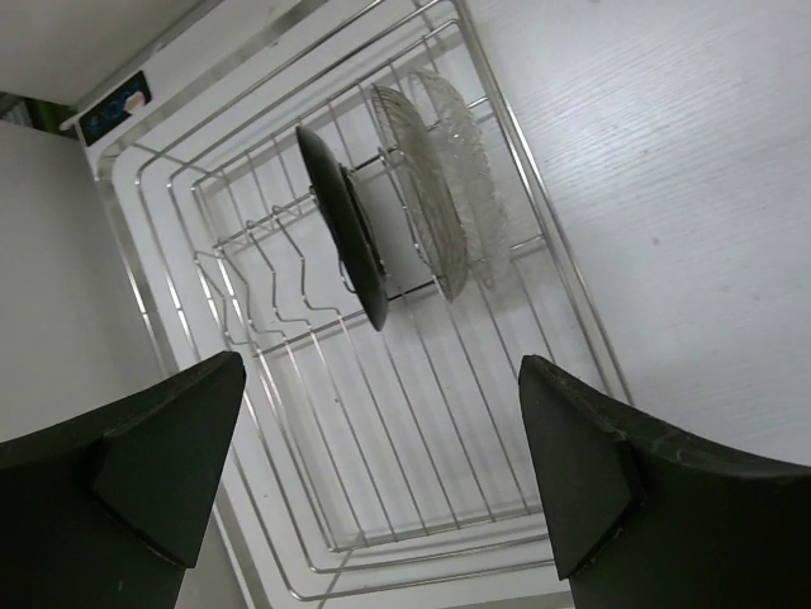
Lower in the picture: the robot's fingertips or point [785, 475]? Point [785, 475].
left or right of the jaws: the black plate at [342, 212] Left.
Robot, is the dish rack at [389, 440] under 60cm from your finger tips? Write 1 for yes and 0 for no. 1
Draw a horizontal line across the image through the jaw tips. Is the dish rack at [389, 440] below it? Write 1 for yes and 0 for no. 1.
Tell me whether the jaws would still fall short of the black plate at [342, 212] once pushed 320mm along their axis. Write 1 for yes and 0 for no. 0
